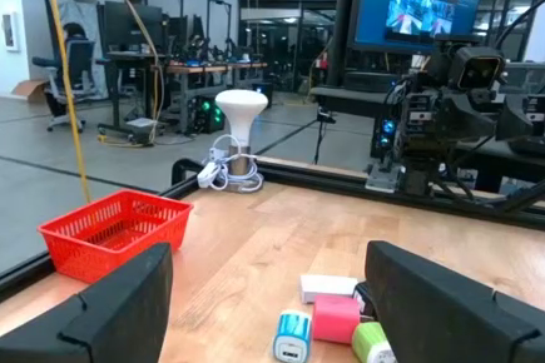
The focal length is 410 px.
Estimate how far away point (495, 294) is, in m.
0.07
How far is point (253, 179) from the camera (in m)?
0.75
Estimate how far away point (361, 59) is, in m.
1.21
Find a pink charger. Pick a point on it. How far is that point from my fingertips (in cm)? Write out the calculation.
Where the fingertips would meet: at (267, 255), depth ≈ 11.0 cm
Pink charger: at (336, 309), depth ≈ 37.2 cm
Ahead = object depth - fingertip depth = 37.2 - 11.0 = 26.2 cm
Right of the fingertips ≈ 8.8 cm
Down from the fingertips ≈ 9.6 cm
Total distance = sqrt(ahead^2 + right^2 + down^2) = sqrt(26.2^2 + 8.8^2 + 9.6^2) = 29.3 cm
